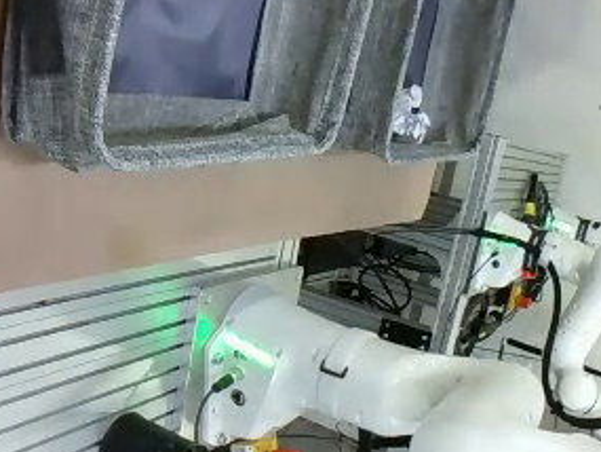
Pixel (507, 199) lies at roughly 82.2 in from the camera.
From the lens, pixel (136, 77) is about 19.7 in away.
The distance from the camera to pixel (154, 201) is 22.1 in.
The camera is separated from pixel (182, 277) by 34.0 in.
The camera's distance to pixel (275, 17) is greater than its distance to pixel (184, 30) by 3.2 in.
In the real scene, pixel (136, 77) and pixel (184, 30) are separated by 2.2 in, point to point.
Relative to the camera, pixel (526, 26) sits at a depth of 136.6 in.
